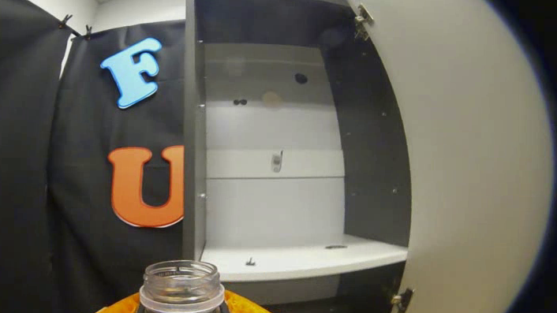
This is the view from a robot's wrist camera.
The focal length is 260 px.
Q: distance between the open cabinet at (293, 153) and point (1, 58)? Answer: Approximately 37.4 inches.
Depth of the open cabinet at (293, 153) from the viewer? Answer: Approximately 23.4 inches.
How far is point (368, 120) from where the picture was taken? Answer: Approximately 19.6 inches.
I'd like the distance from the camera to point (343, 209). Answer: Approximately 23.5 inches.
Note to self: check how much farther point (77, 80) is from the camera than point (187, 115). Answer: Approximately 15.1 inches.
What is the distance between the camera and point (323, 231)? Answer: Approximately 22.7 inches.
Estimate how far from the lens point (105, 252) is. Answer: Approximately 23.5 inches.
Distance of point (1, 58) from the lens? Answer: Approximately 14.5 inches.
